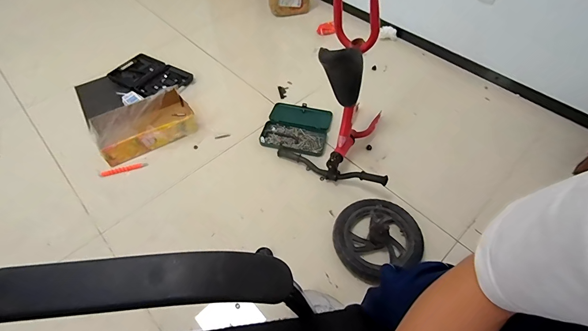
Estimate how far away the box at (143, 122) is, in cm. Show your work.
Edge pixels: (96, 145), (189, 105)
True span ~ 39.0 cm
Apparent span = sqrt((189 - 96)**2 + (145 - 105)**2) = 101 px
Focal length ~ 310 px
Distance = focal length * true span / apparent span = 310 * 39.0 / 101 = 119.7 cm
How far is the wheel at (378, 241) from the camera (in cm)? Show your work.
Edge pixels: (332, 242), (424, 242)
True span ~ 27.5 cm
Apparent span = 424 - 332 = 92 px
Distance = focal length * true span / apparent span = 310 * 27.5 / 92 = 92.7 cm
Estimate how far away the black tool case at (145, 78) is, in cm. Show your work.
Edge pixels: (106, 75), (193, 79)
True span ~ 39.4 cm
Apparent span = sqrt((193 - 106)**2 + (79 - 75)**2) = 87 px
Distance = focal length * true span / apparent span = 310 * 39.4 / 87 = 140.4 cm
